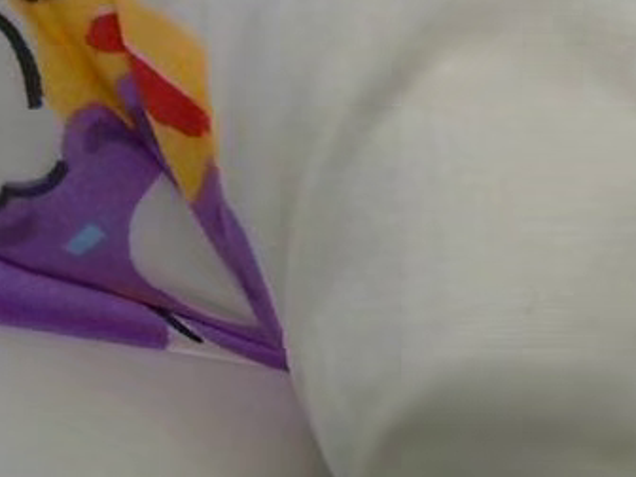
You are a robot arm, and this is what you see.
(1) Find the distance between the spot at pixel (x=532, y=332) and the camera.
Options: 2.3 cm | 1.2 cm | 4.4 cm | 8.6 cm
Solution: 8.6 cm
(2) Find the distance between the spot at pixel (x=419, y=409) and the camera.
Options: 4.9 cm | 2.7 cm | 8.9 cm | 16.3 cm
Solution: 8.9 cm
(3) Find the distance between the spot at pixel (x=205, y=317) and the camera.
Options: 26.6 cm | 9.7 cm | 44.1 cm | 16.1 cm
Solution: 9.7 cm
